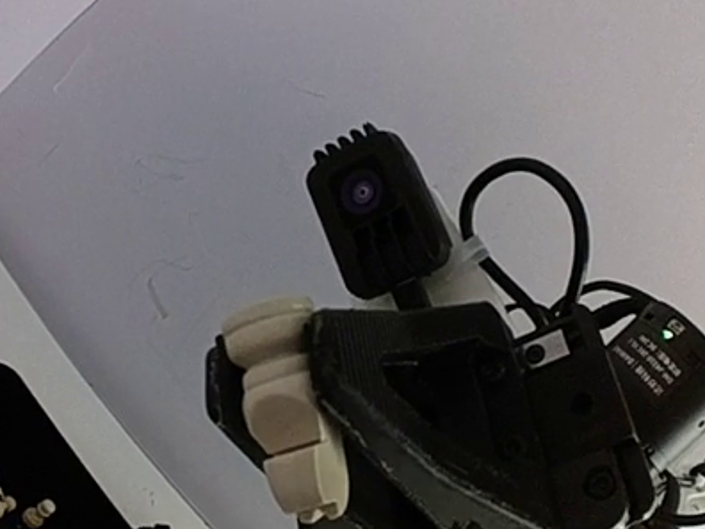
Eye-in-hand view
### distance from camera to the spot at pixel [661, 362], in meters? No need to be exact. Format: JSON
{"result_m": 0.21}

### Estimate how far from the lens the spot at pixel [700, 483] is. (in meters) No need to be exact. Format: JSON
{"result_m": 0.33}

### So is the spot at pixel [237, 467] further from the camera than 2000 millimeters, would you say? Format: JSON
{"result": false}

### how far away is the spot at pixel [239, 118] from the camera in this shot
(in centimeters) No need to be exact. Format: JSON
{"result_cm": 60}

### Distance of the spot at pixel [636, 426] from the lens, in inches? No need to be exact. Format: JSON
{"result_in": 8}

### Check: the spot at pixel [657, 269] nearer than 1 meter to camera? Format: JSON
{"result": true}

